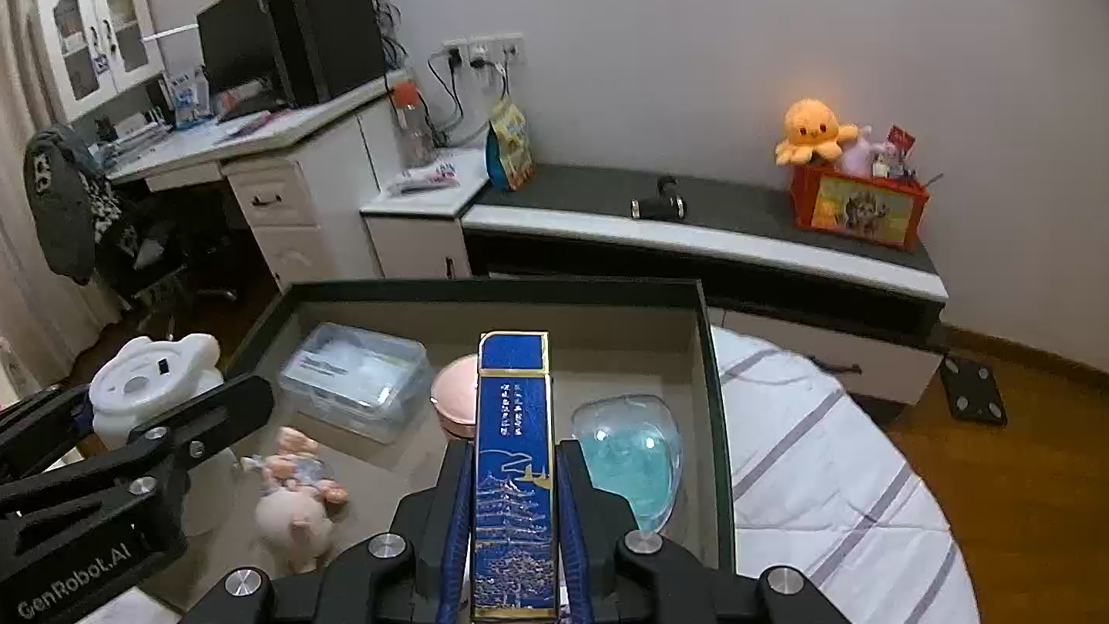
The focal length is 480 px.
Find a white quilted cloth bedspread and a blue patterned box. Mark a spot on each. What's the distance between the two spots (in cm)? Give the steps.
White quilted cloth bedspread: at (829, 502), depth ≈ 19.6 cm
Blue patterned box: at (512, 491), depth ≈ 10.0 cm
Gap across the image ≈ 17.4 cm
Depth gap = 19.6 - 10.0 = 9.6 cm
Distance = sqrt(gap across the image^2 + depth gap^2) = sqrt(17.4^2 + 9.6^2) = 19.9 cm
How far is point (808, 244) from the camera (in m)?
0.88
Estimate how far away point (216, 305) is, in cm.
176.8
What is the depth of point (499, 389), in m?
0.12
